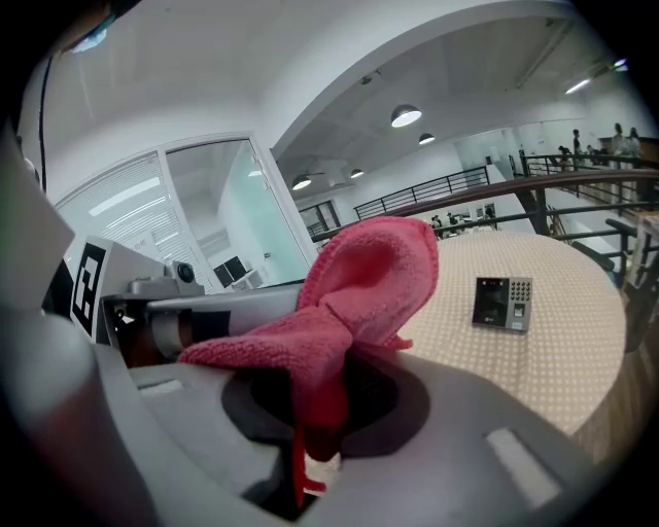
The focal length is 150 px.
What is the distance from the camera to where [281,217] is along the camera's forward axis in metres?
1.591

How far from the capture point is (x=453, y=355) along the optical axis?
28.2 centimetres

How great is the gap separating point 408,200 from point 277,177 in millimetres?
5558

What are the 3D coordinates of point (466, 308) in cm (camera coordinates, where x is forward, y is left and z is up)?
(37.7, -41.2, -15.0)

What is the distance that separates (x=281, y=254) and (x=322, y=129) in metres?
3.571

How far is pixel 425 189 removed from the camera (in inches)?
199.14

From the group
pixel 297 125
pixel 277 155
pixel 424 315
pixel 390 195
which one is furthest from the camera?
pixel 390 195

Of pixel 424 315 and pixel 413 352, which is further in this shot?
pixel 424 315

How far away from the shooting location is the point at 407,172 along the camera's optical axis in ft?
16.561

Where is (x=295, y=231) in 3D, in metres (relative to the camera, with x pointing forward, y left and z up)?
(1.626, 0.401, 0.304)

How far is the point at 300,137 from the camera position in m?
3.272

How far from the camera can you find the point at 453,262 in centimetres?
60.6

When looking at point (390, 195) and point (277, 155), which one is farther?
point (390, 195)

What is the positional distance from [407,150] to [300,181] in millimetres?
3991

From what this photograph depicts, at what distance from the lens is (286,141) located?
4.791ft

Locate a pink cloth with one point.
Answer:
(350,300)

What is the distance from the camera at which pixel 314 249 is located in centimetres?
175.4

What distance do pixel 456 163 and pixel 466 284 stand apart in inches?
247.67
